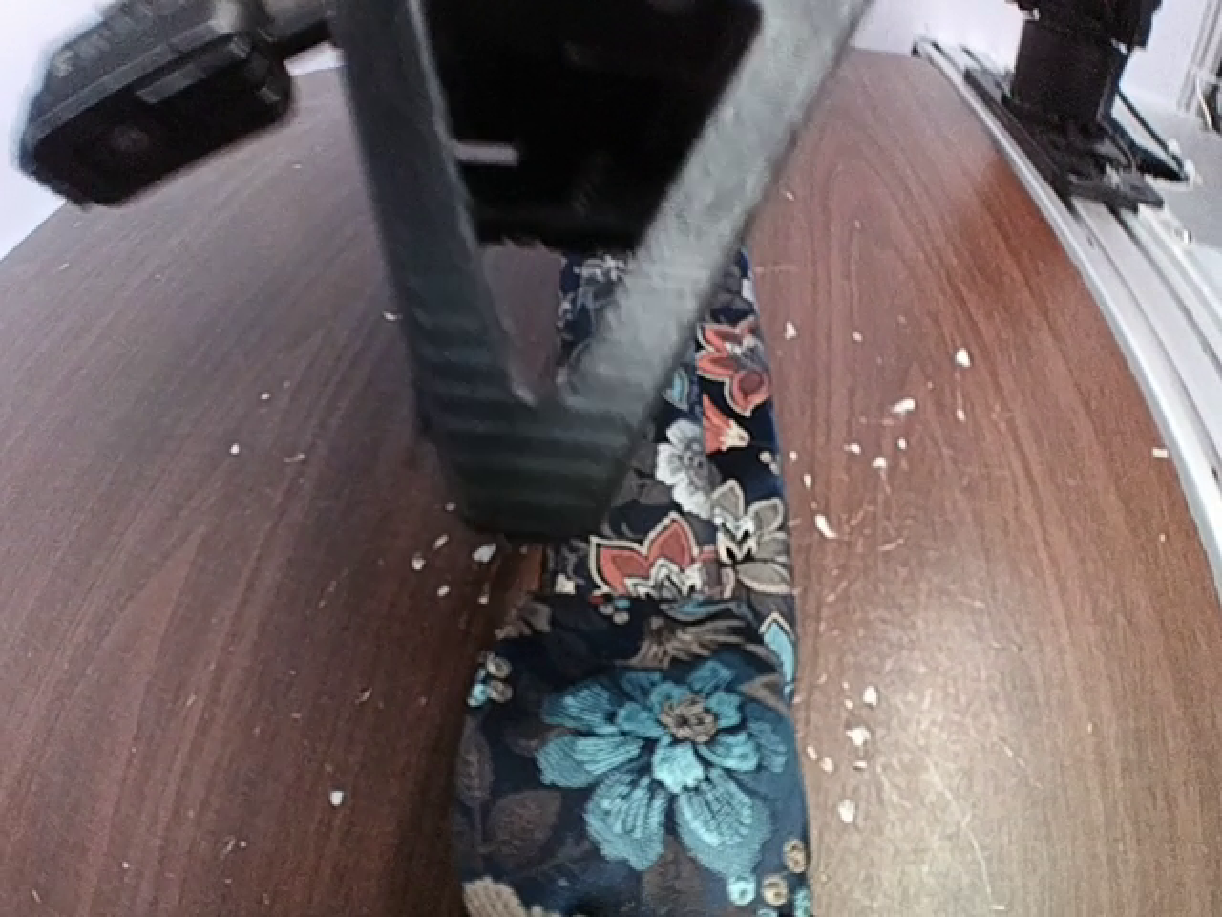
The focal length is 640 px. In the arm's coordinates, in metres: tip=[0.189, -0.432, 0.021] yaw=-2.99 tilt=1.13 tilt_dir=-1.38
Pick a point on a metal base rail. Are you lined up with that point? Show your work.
Metal base rail: pixel (1146, 251)
Where the gripper would land if lowered vertically: (634, 811)
Gap right in the picture ~ 0.234 m
Gap up in the picture ~ 0.200 m
Picture right, in the arm's axes = (cos(yaw), sin(yaw)) = (cos(-2.99), sin(-2.99)) = (-0.989, -0.151)
Picture up, in the arm's axes = (-sin(yaw), cos(yaw)) = (0.151, -0.989)
Move = gap right * picture right + gap up * picture up = 0.234 * (-0.989, -0.151) + 0.200 * (0.151, -0.989) = (-0.201, -0.233) m
Target = tip + move = (0.189, -0.432) + (-0.201, -0.233) = (-0.012, -0.665) m
Distance to move = sqrt((-0.201)**2 + (-0.233)**2) = 0.308 m
Lined up (within 0.02 m)? 0.308 >= 0.02, so no
